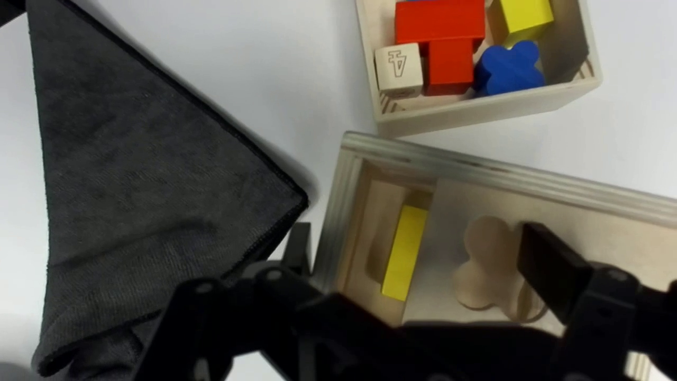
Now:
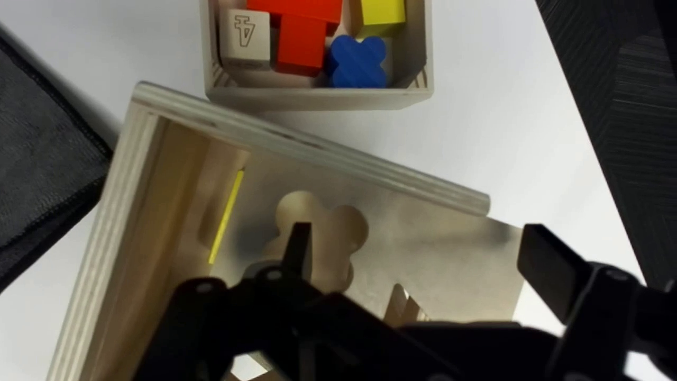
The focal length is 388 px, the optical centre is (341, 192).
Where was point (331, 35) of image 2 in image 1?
[476, 51]
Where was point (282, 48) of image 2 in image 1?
[433, 71]
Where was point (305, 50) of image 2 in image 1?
[455, 68]
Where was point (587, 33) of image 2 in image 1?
out of view
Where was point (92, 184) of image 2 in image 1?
[287, 215]
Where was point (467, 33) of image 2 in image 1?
[623, 16]
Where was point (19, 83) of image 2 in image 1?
[227, 142]
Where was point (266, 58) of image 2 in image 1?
[420, 83]
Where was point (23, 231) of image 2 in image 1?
[242, 257]
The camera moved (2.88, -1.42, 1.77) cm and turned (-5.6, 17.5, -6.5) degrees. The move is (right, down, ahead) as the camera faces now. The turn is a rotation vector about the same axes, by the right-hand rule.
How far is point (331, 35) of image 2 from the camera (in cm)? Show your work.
In image 1: (476, 51)
Lens distortion: small
With the camera's turn undone = (476, 51) rotated by (5.6, -17.5, 6.5) degrees = (372, 26)
Disparity in x = 372 - 331 = 41 px
Pixels from centre = 372 - 341 = 31 px
Depth = (focal length · move right - pixels from centre · move ahead) / disparity = (388 · 2.88 - 31 · 1.77) / 41 = (1117.44 - 54.87) / 41 = 1062.57 / 41 = 25.9 cm
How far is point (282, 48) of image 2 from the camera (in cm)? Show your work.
In image 1: (433, 71)
Lens distortion: small
With the camera's turn undone = (433, 71) rotated by (5.6, -17.5, 6.5) degrees = (329, 37)
Disparity in x = 329 - 282 = 47 px
Pixels from centre = 329 - 341 = -12 px
Depth = (focal length · move right - pixels from centre · move ahead) / disparity = (388 · 2.88 - (-12) · 1.77) / 47 = (1117.44 - (-21.24)) / 47 = 1138.68 / 47 = 24.2 cm
